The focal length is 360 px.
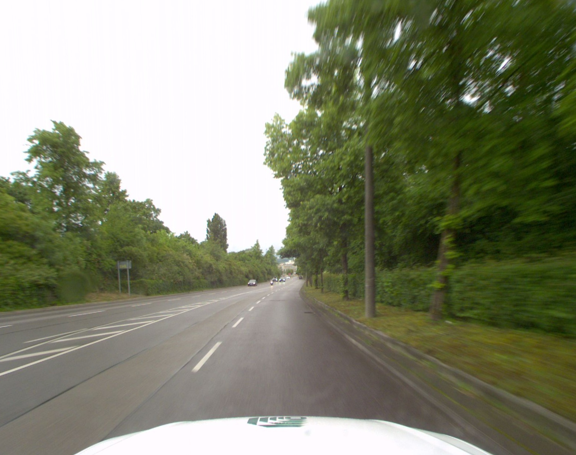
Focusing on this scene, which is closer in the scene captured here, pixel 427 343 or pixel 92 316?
pixel 427 343

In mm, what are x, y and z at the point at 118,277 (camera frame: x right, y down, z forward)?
(-15480, 4521, 31803)

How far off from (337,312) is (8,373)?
1018 centimetres

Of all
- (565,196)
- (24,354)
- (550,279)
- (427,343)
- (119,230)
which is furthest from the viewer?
(119,230)

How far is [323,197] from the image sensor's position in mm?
15610

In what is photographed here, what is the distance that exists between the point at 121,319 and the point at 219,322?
13.3ft

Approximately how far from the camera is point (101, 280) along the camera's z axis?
27.9m

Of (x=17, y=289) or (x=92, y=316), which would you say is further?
(x=17, y=289)

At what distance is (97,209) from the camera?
2951 centimetres

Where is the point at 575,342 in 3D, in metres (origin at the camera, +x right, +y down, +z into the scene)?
(3.81, 1.53, 4.84)

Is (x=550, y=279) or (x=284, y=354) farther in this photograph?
(x=284, y=354)

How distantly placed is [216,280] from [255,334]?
157 feet

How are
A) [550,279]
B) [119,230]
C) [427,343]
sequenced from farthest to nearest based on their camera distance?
1. [119,230]
2. [427,343]
3. [550,279]

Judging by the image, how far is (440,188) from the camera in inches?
418

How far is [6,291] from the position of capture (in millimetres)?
16547

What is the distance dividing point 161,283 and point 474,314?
33.1m

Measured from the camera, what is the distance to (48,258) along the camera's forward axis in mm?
21216

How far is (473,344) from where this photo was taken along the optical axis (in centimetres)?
558

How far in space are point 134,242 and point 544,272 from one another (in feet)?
111

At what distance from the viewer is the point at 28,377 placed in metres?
5.32

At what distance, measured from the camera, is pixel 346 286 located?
1803cm

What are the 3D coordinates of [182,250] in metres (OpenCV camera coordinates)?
(-15.22, 3.33, 51.08)

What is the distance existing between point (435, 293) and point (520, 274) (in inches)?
101
